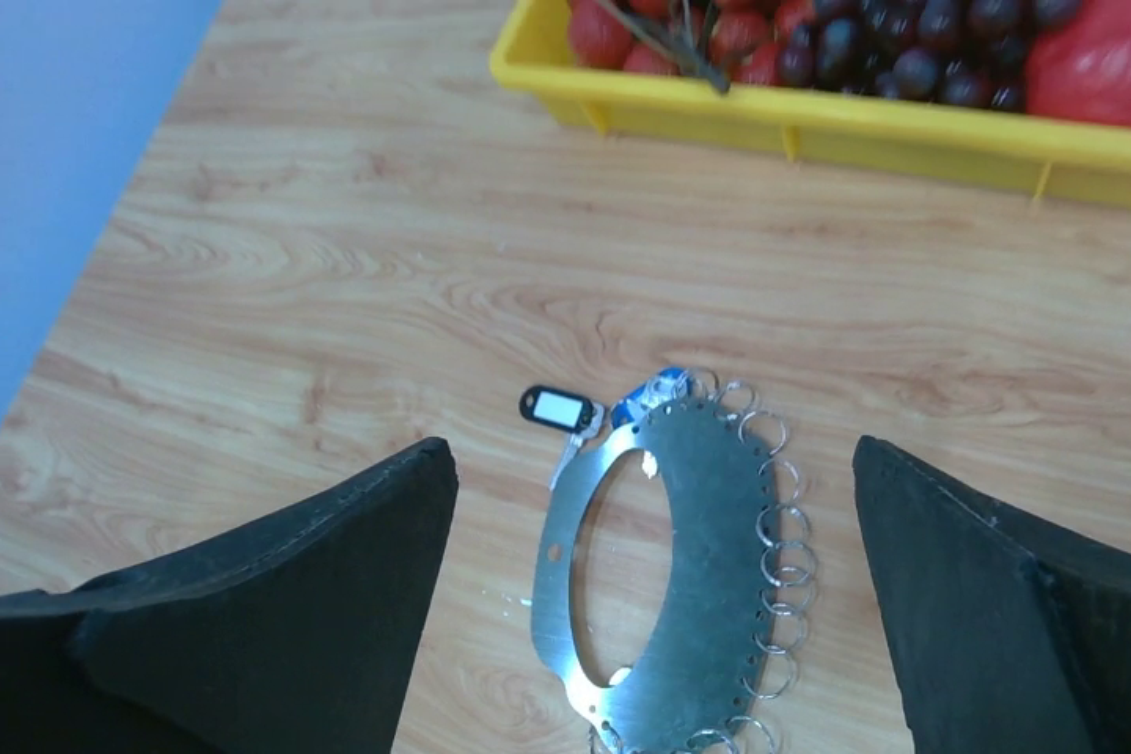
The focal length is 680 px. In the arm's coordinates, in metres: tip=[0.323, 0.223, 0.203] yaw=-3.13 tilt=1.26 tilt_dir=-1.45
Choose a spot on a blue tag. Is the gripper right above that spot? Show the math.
Blue tag: pixel (665, 385)
Going straight down, the gripper lands at: (776, 548)
Offset right in the picture ~ -0.053 m
Offset up in the picture ~ 0.087 m
Picture right, in the arm's axes = (cos(yaw), sin(yaw)) = (cos(-3.13), sin(-3.13)) = (-1.000, -0.012)
Picture up, in the arm's axes = (-sin(yaw), cos(yaw)) = (0.012, -1.000)
Move = offset right * picture right + offset up * picture up = -0.053 * (-1.000, -0.012) + 0.087 * (0.012, -1.000) = (0.054, -0.086) m
Target = tip + move = (0.323, 0.223) + (0.054, -0.086) = (0.377, 0.137) m
Distance to move = sqrt(0.054**2 + (-0.086)**2) = 0.102 m
Lined up (within 0.02 m)? 0.102 >= 0.02, so no
